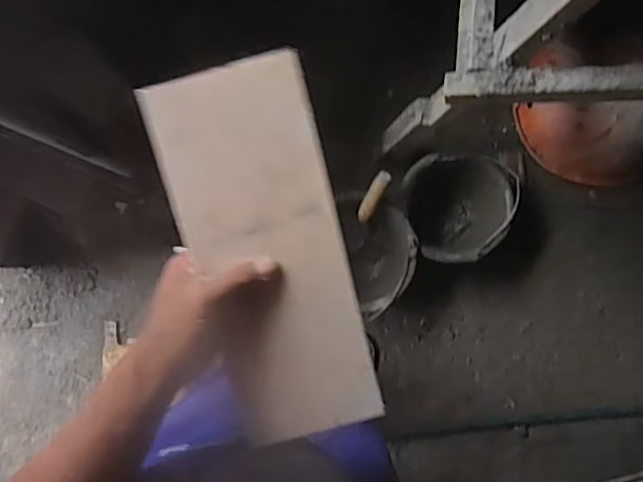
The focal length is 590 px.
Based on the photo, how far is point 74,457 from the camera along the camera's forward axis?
407mm

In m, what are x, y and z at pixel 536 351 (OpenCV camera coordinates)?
(0.543, 0.280, 1.489)

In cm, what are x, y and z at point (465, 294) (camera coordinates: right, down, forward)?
(35.5, 13.1, 145.3)

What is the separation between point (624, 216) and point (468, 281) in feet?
1.440

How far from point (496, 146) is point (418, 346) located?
54.6 centimetres

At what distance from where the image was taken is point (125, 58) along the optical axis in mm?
1416

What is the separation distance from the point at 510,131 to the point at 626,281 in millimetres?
481

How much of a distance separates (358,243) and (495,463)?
64.3cm

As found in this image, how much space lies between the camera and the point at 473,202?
1420mm

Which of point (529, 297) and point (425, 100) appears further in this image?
point (529, 297)

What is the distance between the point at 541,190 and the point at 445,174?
26.6 centimetres

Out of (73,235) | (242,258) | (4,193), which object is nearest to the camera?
(242,258)

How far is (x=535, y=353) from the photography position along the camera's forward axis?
1486 millimetres

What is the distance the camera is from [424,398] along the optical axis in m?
1.444

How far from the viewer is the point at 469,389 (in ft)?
4.793

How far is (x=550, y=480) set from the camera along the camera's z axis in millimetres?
1466

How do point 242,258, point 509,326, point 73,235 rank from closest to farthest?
point 242,258 → point 73,235 → point 509,326

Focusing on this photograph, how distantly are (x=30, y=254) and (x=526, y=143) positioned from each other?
1212mm

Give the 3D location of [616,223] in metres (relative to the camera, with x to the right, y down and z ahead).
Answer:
(0.750, -0.045, 1.500)

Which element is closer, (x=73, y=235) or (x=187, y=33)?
(x=73, y=235)

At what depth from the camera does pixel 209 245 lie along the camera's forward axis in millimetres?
481

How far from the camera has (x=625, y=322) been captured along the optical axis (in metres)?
1.501

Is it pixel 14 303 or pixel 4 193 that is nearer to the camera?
pixel 4 193
